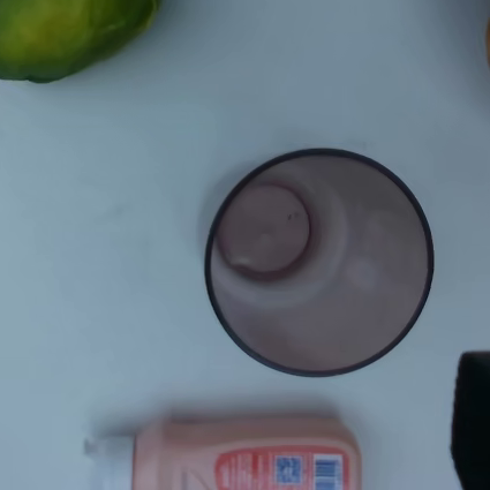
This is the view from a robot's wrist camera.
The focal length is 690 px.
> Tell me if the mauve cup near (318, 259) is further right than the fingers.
Yes.
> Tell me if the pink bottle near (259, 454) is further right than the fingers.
Yes.
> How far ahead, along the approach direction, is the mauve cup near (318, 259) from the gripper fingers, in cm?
17.0
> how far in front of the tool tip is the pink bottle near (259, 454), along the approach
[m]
0.131
